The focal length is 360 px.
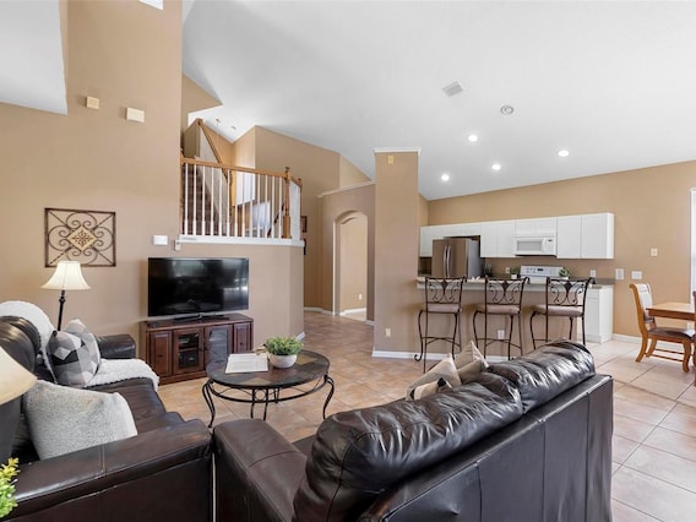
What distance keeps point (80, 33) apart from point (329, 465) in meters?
4.67

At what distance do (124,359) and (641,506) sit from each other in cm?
350

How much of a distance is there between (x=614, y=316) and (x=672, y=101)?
3130mm

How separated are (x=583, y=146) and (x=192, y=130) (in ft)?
22.4

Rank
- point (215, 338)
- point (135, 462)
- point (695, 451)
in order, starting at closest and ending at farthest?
1. point (135, 462)
2. point (695, 451)
3. point (215, 338)

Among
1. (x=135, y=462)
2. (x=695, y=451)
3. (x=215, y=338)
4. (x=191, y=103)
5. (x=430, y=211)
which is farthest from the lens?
(x=430, y=211)

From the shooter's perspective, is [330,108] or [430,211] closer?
[330,108]

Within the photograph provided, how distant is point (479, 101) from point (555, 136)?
131cm

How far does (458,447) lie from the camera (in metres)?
0.99

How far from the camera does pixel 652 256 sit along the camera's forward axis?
5333 mm

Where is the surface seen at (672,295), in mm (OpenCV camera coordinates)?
(4595, 496, 5175)

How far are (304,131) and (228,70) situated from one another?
5.97ft

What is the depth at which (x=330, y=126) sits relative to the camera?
6840 millimetres

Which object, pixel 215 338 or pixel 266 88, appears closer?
pixel 215 338

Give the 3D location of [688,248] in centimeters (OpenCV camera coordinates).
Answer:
(468, -18, 503)

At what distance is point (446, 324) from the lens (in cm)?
455

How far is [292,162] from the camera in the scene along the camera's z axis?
7785 millimetres

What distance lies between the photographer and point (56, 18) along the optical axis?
2.09 m

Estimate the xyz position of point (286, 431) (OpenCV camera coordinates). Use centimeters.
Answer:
(-46, 127, 266)

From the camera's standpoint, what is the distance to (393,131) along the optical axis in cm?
624

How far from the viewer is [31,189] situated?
3.36 metres

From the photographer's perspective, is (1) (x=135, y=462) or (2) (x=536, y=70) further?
(2) (x=536, y=70)

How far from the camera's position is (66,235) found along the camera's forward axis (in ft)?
11.6
